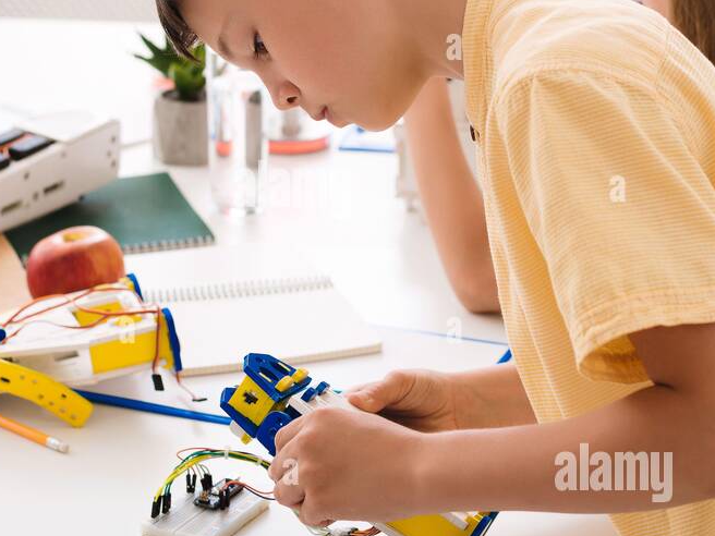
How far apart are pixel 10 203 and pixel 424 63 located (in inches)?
25.6

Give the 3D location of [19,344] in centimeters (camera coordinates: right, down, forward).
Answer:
(-27, 6, 112)

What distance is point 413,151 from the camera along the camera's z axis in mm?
1440

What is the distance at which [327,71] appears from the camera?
3.19ft

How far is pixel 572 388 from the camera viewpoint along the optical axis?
0.91 meters

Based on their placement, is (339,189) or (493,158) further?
(339,189)

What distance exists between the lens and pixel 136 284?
122 cm

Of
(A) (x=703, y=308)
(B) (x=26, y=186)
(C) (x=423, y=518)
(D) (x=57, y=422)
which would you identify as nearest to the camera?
(A) (x=703, y=308)

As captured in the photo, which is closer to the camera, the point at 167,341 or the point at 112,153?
the point at 167,341

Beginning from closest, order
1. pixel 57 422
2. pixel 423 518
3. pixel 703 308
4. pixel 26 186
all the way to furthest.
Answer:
pixel 703 308, pixel 423 518, pixel 57 422, pixel 26 186

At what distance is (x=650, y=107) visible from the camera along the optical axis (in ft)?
2.58

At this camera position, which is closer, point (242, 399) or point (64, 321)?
point (242, 399)

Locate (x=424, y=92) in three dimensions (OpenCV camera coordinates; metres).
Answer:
(0.07, -0.18, 1.42)

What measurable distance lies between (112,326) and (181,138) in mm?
609

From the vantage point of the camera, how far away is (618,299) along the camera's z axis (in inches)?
29.2

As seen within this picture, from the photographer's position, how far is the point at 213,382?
1.18m

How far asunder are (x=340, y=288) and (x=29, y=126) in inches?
17.6

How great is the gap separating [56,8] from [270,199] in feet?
7.29

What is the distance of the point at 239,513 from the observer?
3.19ft

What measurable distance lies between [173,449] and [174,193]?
1.98ft

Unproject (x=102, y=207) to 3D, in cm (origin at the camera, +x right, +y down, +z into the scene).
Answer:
(-29, -7, 157)

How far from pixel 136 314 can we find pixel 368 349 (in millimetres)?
214

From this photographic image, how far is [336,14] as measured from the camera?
95cm
